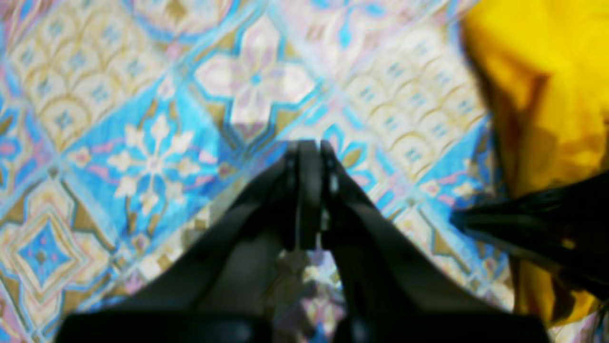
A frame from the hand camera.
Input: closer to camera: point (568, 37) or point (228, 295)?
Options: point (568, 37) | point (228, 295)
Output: point (228, 295)
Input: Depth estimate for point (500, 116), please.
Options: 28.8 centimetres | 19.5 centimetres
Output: 19.5 centimetres
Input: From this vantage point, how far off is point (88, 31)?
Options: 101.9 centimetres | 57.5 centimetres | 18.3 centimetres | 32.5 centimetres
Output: 18.3 centimetres
